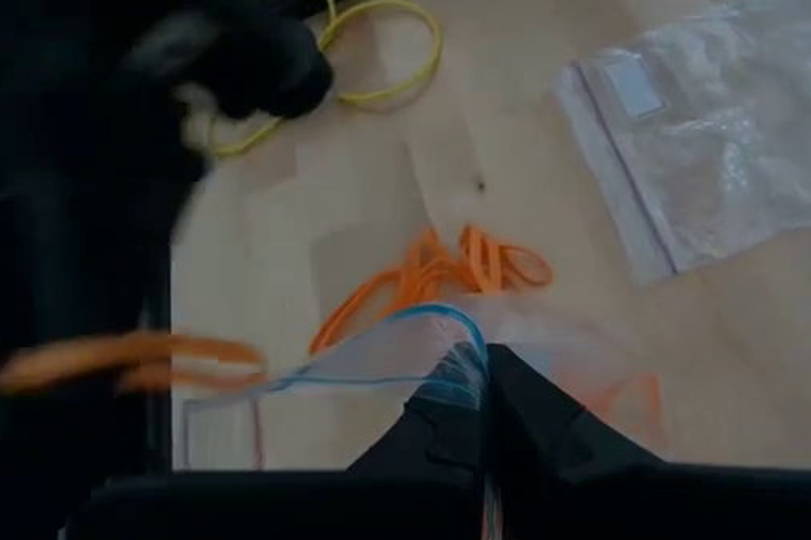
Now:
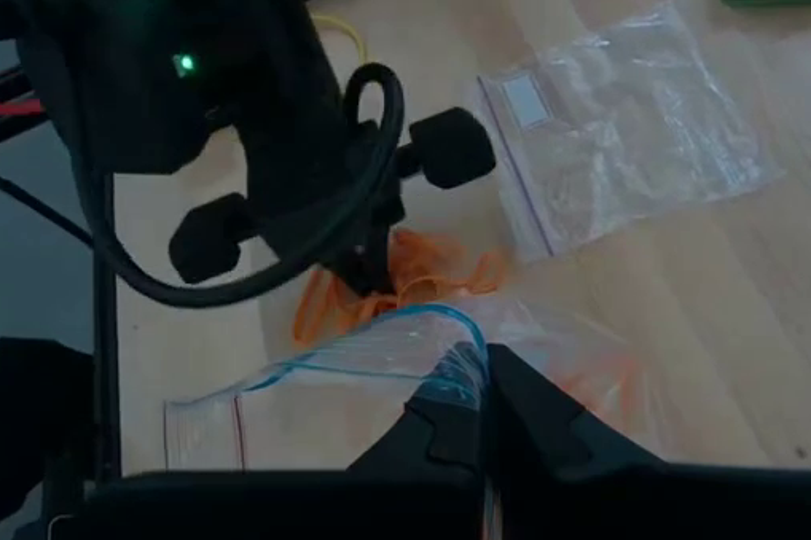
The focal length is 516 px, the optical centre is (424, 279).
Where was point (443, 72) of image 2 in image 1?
[534, 58]
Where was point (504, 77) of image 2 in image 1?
[605, 60]
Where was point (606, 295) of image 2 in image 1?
[750, 324]
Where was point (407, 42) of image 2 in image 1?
[490, 26]
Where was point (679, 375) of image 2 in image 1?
out of view
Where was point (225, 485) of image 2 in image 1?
on the gripper
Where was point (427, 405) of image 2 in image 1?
on the gripper
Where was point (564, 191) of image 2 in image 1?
[689, 195]
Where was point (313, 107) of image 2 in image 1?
moved
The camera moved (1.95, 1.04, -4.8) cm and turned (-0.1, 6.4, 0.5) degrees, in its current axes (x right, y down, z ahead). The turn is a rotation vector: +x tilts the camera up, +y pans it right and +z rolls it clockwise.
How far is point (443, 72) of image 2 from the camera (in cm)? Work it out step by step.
Match in image 1: (534, 58)
Lens distortion: small
Corrected for the turn = (534, 58) rotated by (0.1, -6.4, -0.5) degrees = (473, 60)
Shift in x = 473 - 443 = 30 px
Pixels from centre = 473 - 424 = 49 px
Depth = (focal length * move right - pixels from centre * move ahead) / shift = (516 * 1.95 - 49 * (-4.8)) / 30 = (1006.2 - (-235.2)) / 30 = 1241.4 / 30 = 41.4 cm
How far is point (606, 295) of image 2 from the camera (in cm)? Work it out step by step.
Match in image 1: (750, 324)
Lens distortion: small
Corrected for the turn = (750, 324) rotated by (0.1, -6.4, -0.5) degrees = (675, 318)
Shift in x = 675 - 606 = 69 px
Pixels from centre = 675 - 424 = 251 px
Depth = (focal length * move right - pixels from centre * move ahead) / shift = (516 * 1.95 - 251 * (-4.8)) / 69 = (1006.2 - (-1204.8)) / 69 = 2211 / 69 = 32.0 cm
